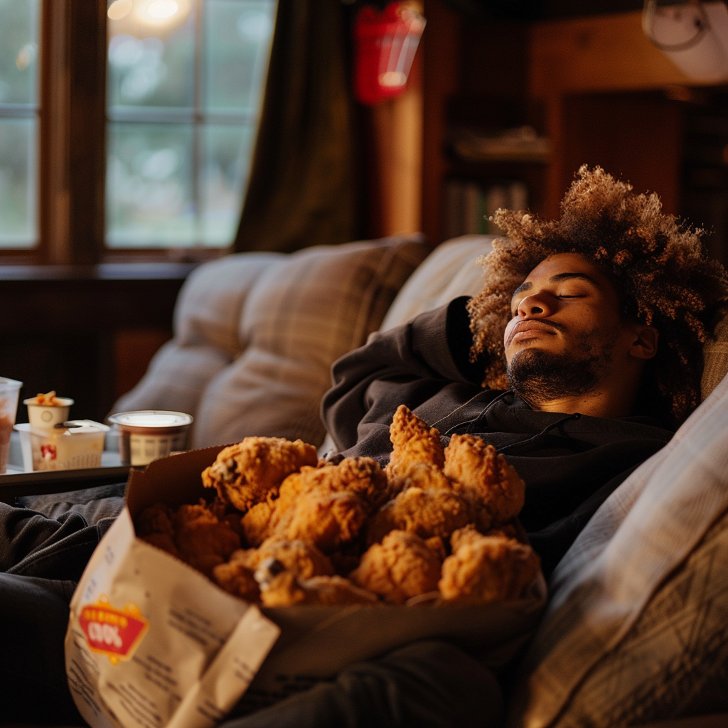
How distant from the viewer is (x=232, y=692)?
2.56 ft

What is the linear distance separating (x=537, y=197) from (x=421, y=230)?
1.80ft

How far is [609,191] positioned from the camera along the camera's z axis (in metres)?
1.56

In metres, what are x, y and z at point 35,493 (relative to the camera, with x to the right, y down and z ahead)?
(-0.54, 0.22, 1.47)

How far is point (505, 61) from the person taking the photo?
372cm

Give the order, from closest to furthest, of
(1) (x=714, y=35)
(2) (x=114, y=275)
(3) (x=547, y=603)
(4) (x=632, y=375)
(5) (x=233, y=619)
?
(5) (x=233, y=619), (3) (x=547, y=603), (4) (x=632, y=375), (1) (x=714, y=35), (2) (x=114, y=275)

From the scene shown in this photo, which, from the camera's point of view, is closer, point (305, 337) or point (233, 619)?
point (233, 619)

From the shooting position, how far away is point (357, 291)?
2301 millimetres

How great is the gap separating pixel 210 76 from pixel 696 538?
10.4 feet

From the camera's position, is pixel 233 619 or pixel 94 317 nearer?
pixel 233 619

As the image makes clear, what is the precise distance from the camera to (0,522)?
1.22m

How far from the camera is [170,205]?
3.61 m

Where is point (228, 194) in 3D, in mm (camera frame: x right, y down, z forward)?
(-564, -706, 3686)

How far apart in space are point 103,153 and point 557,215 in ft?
7.29

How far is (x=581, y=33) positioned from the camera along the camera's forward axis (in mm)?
3484

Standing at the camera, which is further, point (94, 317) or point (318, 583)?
point (94, 317)

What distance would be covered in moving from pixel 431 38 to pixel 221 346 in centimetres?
163

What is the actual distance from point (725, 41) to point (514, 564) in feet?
8.18

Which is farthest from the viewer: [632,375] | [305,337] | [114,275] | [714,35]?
[114,275]

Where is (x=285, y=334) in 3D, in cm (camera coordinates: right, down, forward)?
(-21, -8, 239)

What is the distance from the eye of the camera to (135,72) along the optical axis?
11.2ft

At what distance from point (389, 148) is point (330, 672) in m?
3.03

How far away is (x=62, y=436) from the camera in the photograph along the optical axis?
4.99ft
